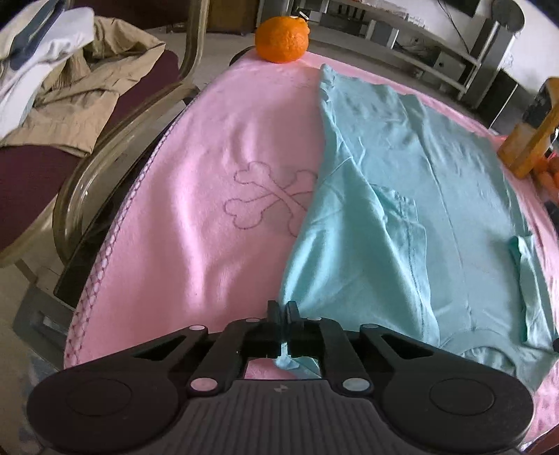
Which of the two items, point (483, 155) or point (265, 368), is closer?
point (265, 368)

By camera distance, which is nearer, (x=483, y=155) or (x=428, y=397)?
(x=428, y=397)

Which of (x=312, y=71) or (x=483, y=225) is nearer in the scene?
(x=483, y=225)

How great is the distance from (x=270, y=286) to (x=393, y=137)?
268 millimetres

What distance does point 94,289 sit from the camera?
14.5 cm

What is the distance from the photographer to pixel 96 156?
18.1cm

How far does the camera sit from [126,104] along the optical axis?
0.210m

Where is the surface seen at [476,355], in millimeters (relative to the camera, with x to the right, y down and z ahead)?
(169, 94, 163)

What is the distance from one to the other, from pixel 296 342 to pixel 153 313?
0.326ft

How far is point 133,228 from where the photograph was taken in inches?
6.89

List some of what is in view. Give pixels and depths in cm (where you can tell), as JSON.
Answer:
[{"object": "pink blanket", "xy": [210, 182], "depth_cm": 21.0}, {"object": "orange", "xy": [282, 39], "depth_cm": 32.8}, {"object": "bench", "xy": [104, 154], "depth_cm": 19.1}, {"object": "orange-yellow box", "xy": [531, 140]}, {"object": "chair", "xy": [38, 168]}, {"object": "teal T-shirt", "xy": [412, 182], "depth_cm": 25.7}]

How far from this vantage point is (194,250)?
0.175m

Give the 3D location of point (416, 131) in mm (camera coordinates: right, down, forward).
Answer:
(202, -173, 325)

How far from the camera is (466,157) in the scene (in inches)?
13.05

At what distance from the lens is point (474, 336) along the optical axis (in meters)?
0.172

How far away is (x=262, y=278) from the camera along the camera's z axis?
17.3 cm

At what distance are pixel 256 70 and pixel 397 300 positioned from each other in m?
0.391

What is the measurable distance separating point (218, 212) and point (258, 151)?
8.3cm
